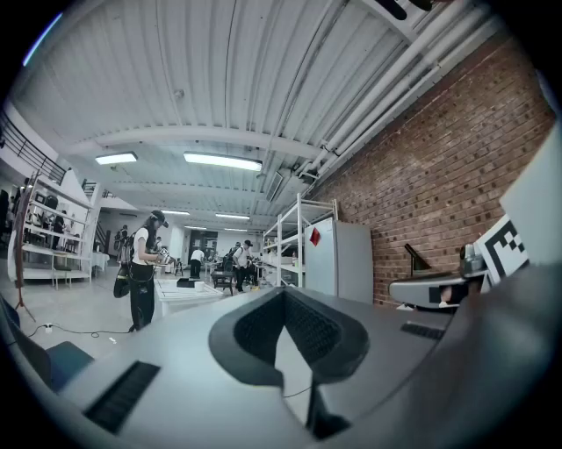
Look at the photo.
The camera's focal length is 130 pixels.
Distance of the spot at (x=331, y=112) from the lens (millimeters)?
The spot at (x=331, y=112) sits about 1331 mm away.
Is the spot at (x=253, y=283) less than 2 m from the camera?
no
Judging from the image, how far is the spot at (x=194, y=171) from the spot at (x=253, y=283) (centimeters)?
319.8 cm
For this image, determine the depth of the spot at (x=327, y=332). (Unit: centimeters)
5.8 cm, roughly.
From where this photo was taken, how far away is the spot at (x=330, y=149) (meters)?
Estimated at 1.488 m.
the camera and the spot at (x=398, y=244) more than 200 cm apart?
no
